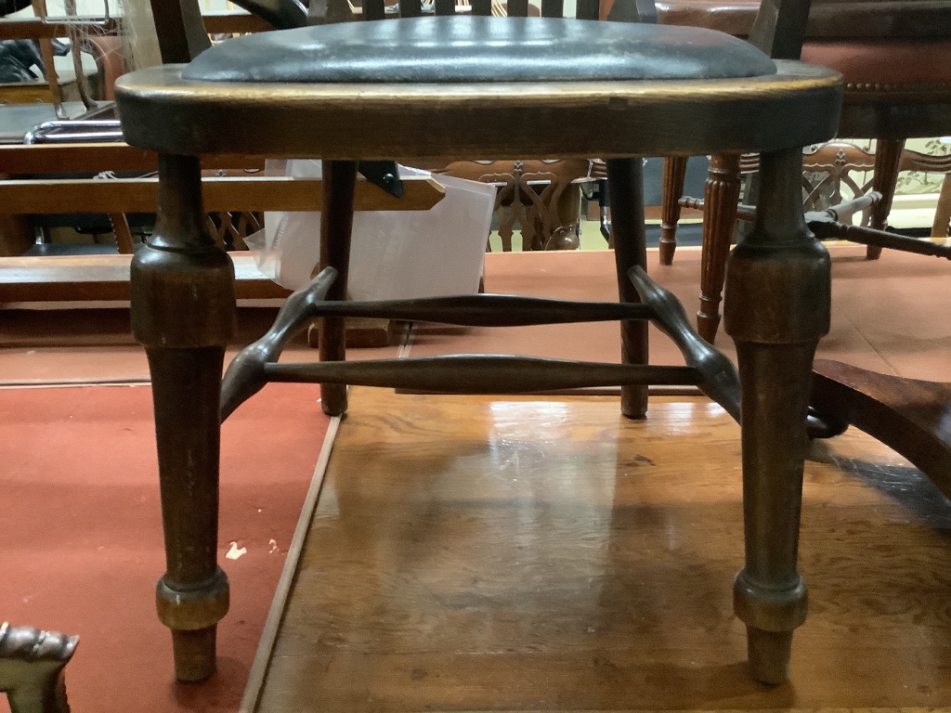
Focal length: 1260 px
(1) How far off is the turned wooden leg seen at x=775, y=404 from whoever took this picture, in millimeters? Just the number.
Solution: 886
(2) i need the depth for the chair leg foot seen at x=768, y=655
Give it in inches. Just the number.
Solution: 38
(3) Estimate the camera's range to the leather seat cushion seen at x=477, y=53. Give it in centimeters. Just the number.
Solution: 82
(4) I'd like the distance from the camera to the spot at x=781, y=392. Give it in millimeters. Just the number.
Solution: 883
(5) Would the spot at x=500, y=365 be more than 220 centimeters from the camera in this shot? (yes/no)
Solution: No
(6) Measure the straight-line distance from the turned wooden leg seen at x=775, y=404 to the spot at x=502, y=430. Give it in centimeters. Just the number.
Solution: 56
